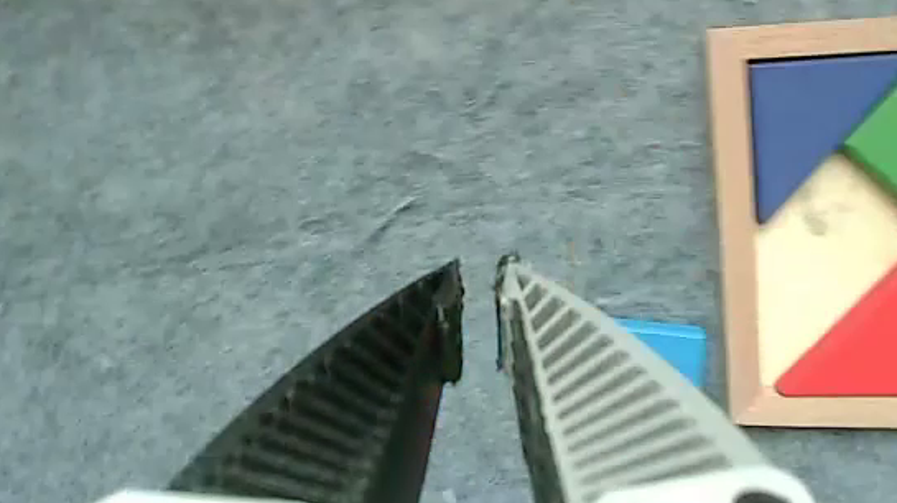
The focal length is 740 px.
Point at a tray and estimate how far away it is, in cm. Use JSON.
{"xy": [729, 227], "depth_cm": 22.5}
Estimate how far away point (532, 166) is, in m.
0.237
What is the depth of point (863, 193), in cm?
22.4
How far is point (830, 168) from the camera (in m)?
0.224
